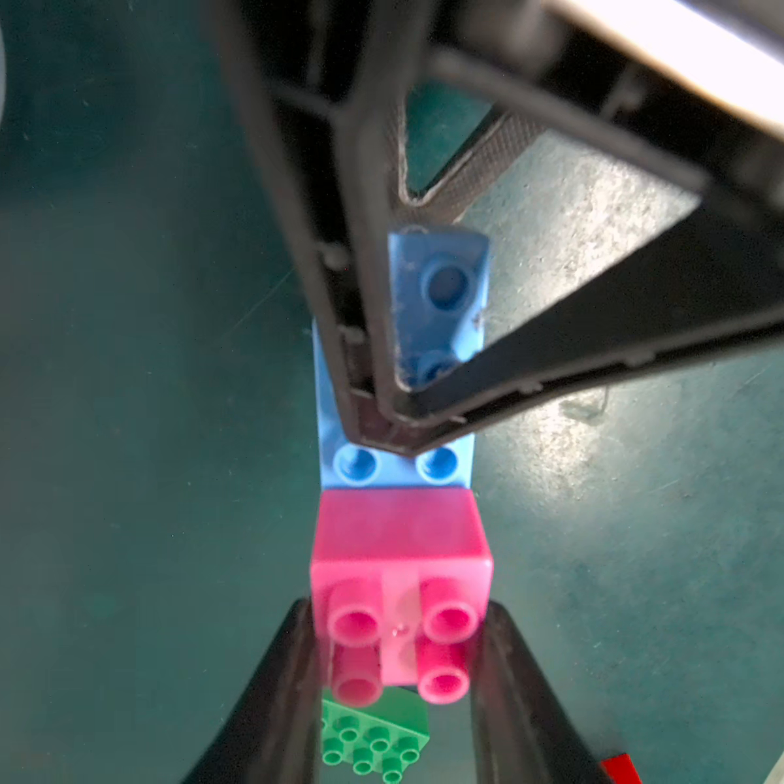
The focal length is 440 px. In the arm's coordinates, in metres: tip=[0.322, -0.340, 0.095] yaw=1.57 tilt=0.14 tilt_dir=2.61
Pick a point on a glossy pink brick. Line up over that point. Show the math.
Glossy pink brick: pixel (401, 543)
Where the gripper would land: (402, 629)
Error right in the image: about -0.001 m
Error up in the image: about 0.028 m
Image right, in the arm's axes = (cos(yaw), sin(yaw)) = (cos(1.57), sin(1.57)) = (0.001, 1.000)
Image up, in the arm's axes = (-sin(yaw), cos(yaw)) = (-1.000, 0.001)
Move = error right * image right + error up * image up = -0.001 * (0.001, 1.000) + 0.028 * (-1.000, 0.001) = (-0.028, -0.001) m
Goal = tip + move = (0.322, -0.340) + (-0.028, -0.001) = (0.294, -0.341) m
Length of the move = sqrt((-0.028)^2 + (-0.001)^2) = 0.028 m
Already lined up (within 0.02 m)? 0.028 >= 0.02, so no
